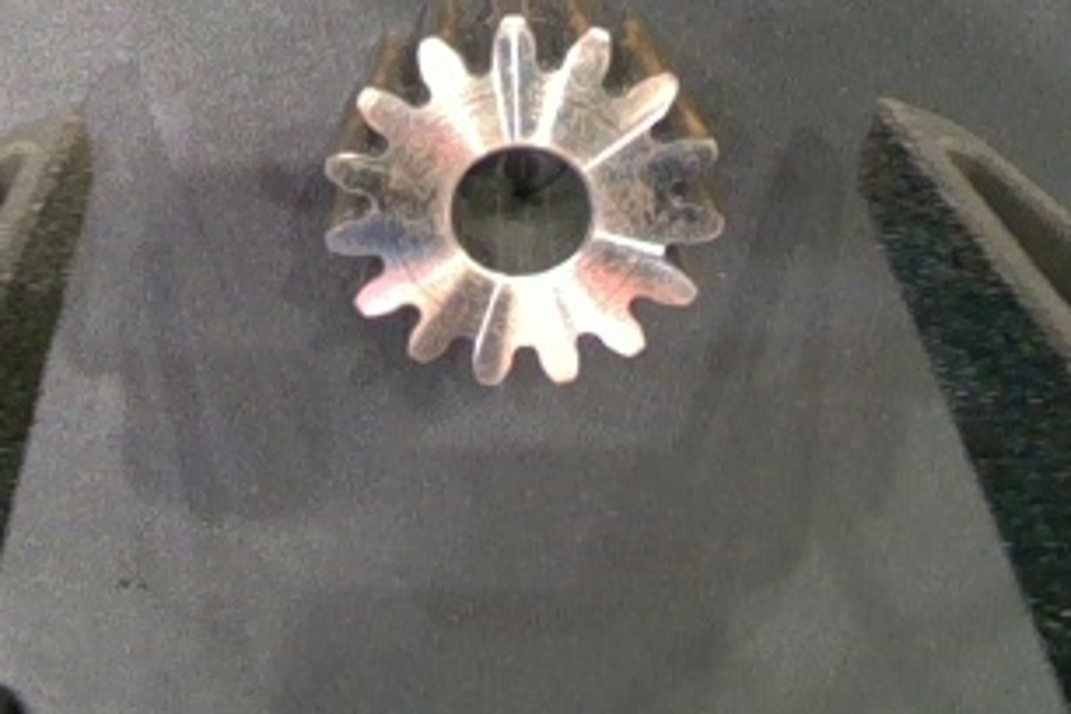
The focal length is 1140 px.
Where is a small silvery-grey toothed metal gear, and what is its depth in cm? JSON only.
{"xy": [523, 120], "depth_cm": 11.1}
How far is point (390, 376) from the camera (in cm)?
16.0
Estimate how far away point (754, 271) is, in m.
0.149
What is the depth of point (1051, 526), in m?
0.088
